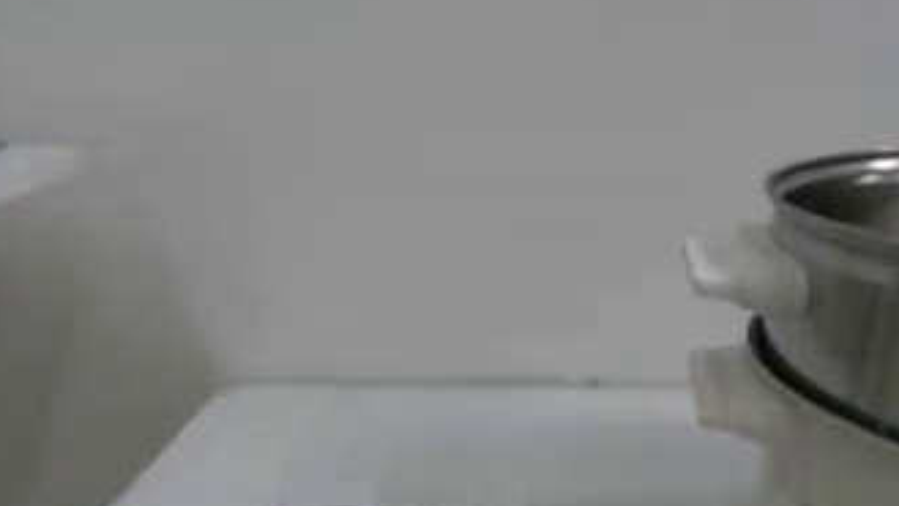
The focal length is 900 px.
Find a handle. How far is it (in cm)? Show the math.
Position in the image: (744, 272)
Endpoints: (689, 269), (804, 269)
Apparent size = 804 - 689 = 115 px
Actual size ≈ 4.7 cm
Depth = focal length × actual size / apparent size = 900 × 4.7 / 115 = 36.8 cm
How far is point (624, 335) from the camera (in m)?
0.745
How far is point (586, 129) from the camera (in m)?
0.685
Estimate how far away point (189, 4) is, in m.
0.667
